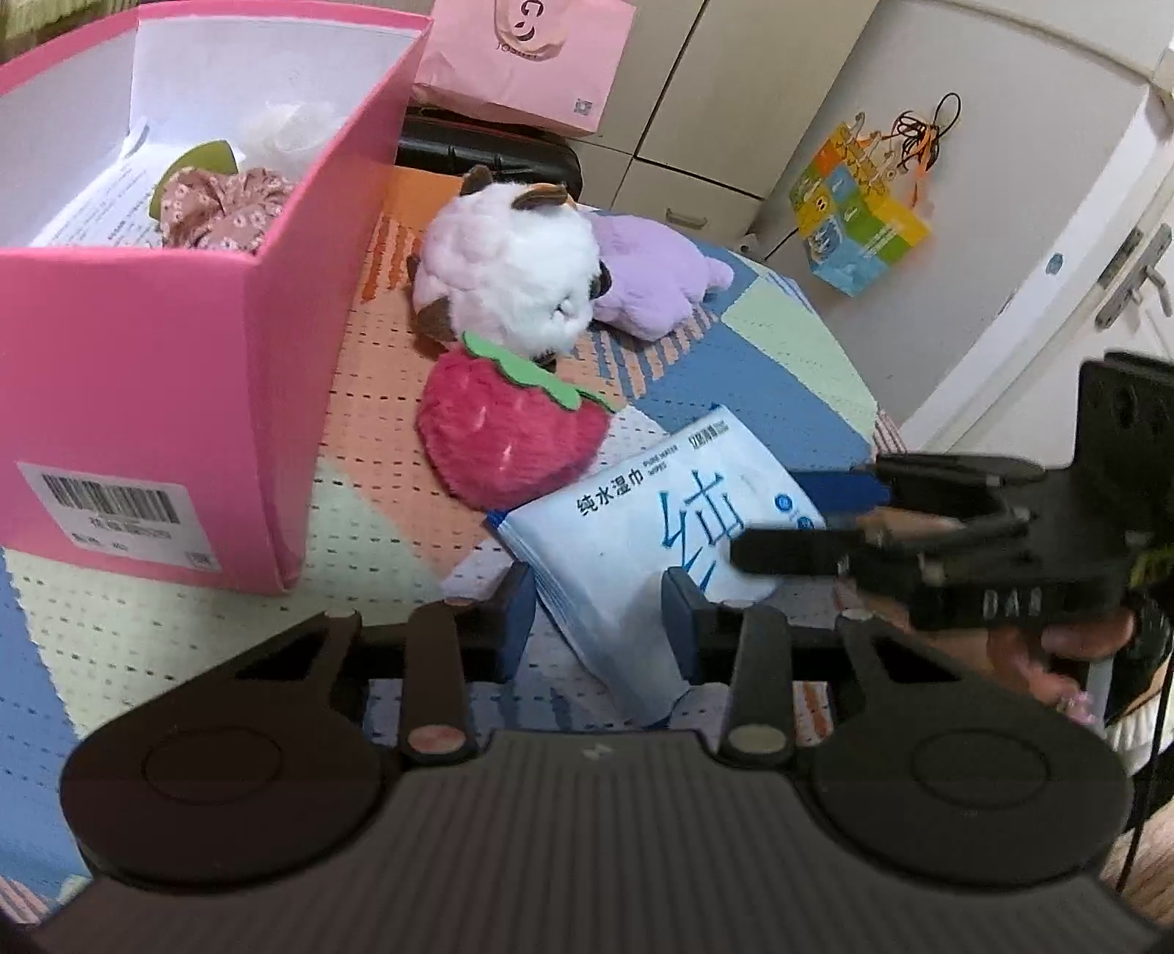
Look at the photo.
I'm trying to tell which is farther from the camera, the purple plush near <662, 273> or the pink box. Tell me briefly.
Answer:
The purple plush is further away.
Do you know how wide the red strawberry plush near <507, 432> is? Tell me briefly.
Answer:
5.8 centimeters, roughly.
